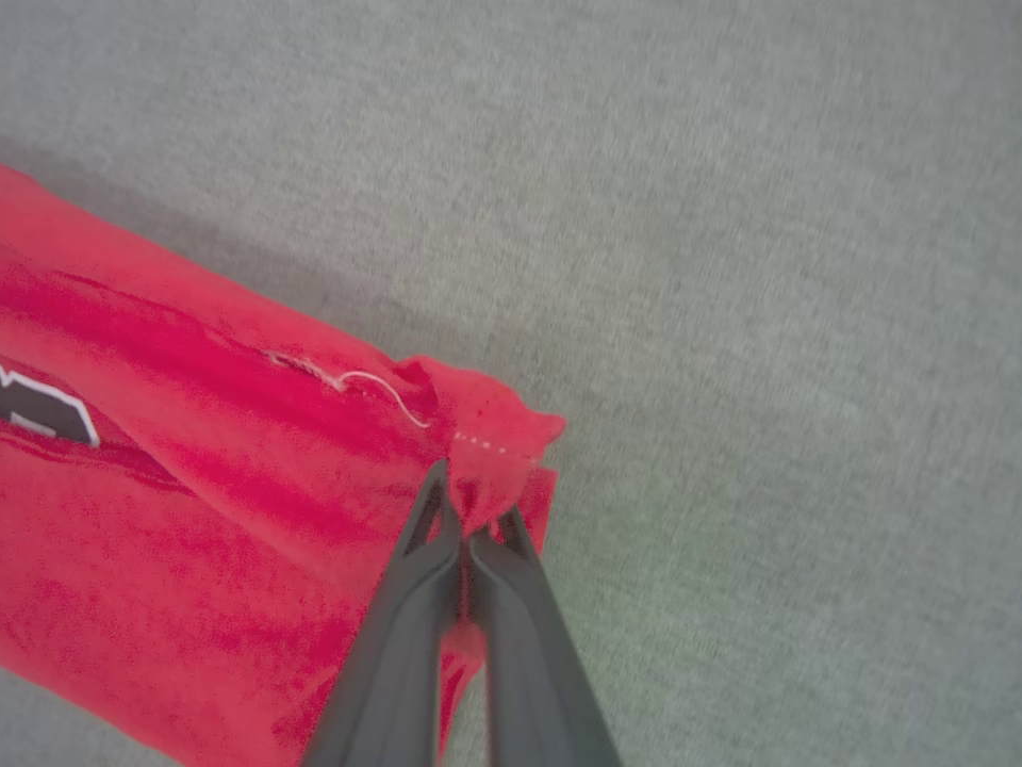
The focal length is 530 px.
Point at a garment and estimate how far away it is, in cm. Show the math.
Location: (124, 518)
Opposite edges: (5, 666), (183, 260)
Size in the image = √((183 − 5)² + (666 − 260)²) = 443 px
Real size ≈ 13.8 cm
Distance from the camera = focal length × real size ÷ size in the image = 530 × 13.8 ÷ 443 = 16.5 cm
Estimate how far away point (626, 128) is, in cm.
17.0
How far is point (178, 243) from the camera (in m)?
0.18
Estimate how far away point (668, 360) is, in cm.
15.8
